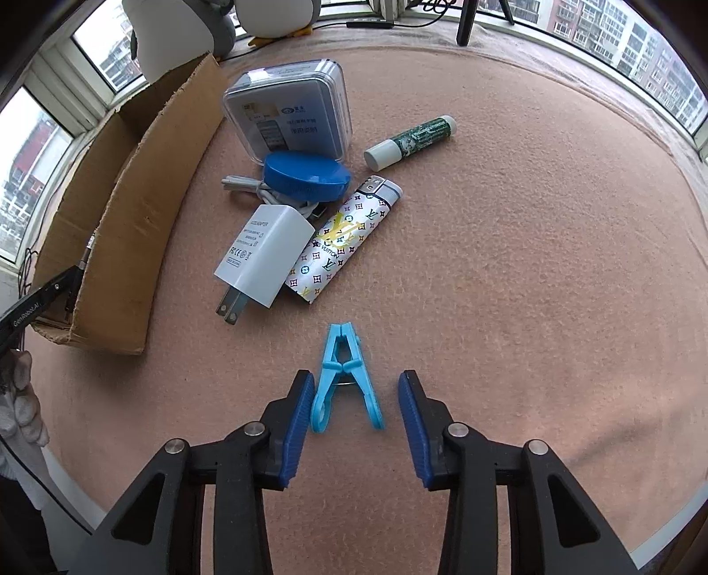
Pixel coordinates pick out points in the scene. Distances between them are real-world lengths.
The vector from the spot at pixel (311,419) to the spot at pixel (340,220) has a length of 9.8cm.
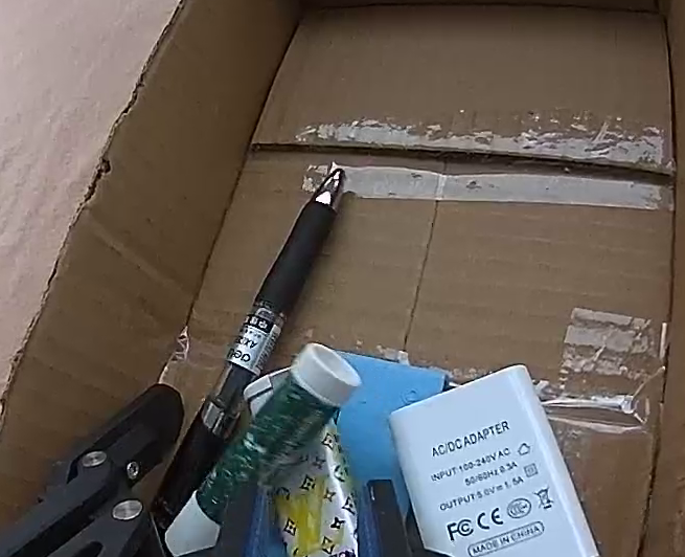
The vector from the spot at pixel (611,540) to the spot at pixel (277,172) has a length of 16.7cm.
